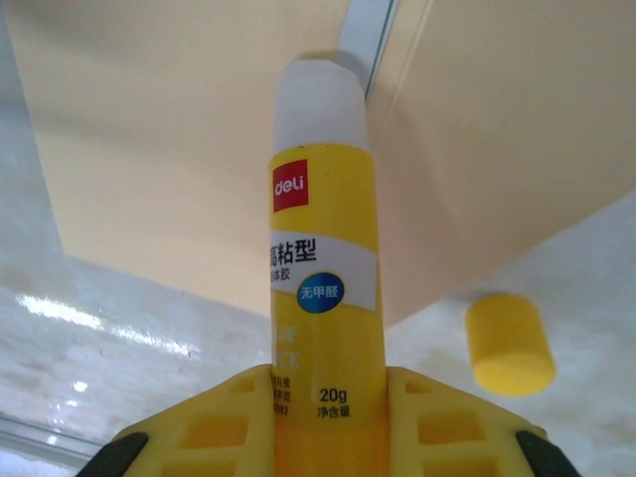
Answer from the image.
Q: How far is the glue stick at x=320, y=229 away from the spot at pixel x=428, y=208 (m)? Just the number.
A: 0.054
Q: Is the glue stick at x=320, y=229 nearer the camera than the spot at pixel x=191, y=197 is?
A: yes
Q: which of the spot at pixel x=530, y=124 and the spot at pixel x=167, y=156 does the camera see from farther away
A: spot at pixel x=167, y=156
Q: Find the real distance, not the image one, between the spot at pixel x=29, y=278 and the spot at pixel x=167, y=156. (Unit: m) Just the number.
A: 0.112
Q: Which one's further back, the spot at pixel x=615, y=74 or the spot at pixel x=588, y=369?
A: spot at pixel x=588, y=369
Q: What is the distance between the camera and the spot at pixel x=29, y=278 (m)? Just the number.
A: 0.180
